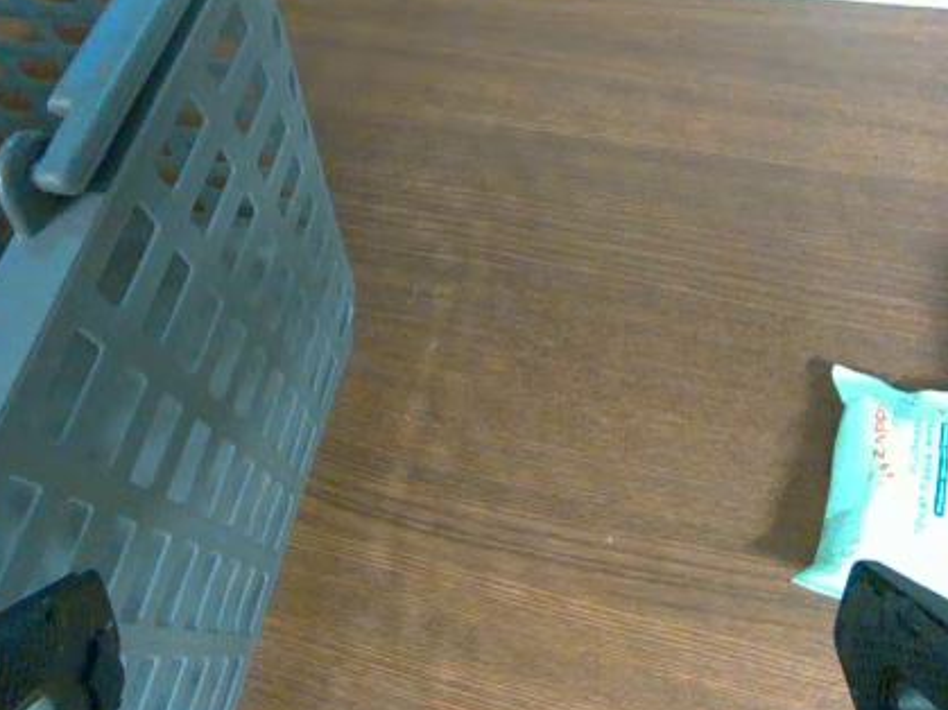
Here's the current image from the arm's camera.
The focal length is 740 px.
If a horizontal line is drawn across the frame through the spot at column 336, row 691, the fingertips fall above it.
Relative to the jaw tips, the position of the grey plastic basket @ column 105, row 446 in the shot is higher.
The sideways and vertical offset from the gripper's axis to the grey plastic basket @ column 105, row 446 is 9.1cm left and 2.8cm down.
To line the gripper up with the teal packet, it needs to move 20.5cm right.
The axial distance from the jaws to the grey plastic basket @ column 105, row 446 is 7.8cm.
